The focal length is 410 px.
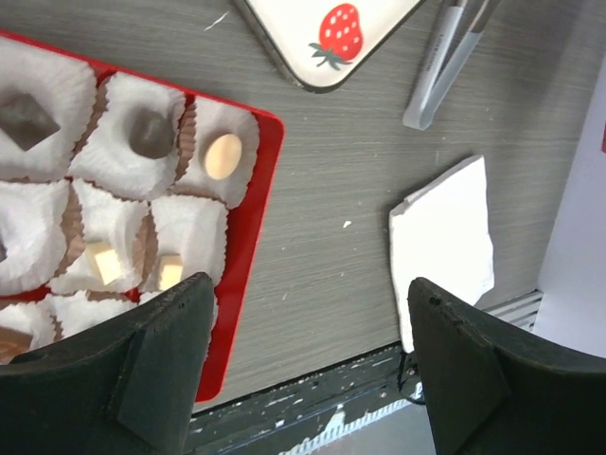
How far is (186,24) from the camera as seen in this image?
307 millimetres

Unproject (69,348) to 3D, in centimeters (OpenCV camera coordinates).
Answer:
(-4.5, 2.3, 8.0)

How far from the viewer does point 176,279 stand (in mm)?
338

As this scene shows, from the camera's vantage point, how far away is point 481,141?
21.61 inches

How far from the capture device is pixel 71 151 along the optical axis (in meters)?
0.28

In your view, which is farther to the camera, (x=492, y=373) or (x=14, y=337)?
(x=14, y=337)

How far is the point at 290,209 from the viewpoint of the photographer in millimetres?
414

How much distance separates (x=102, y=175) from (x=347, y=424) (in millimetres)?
478

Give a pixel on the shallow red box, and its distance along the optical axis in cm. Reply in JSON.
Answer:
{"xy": [245, 246], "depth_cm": 34.3}

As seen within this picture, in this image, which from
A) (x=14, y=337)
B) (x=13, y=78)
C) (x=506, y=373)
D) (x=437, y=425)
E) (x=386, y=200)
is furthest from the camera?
(x=386, y=200)

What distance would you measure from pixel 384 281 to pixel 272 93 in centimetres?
28.6

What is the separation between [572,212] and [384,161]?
49.8cm

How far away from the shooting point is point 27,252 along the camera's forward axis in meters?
0.29

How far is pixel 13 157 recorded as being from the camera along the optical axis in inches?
10.33

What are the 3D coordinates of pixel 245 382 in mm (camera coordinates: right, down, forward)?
(-63, 172, 455)

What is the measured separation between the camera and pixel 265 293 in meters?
0.43

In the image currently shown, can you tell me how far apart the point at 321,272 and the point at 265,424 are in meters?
0.20

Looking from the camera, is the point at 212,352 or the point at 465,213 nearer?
the point at 212,352
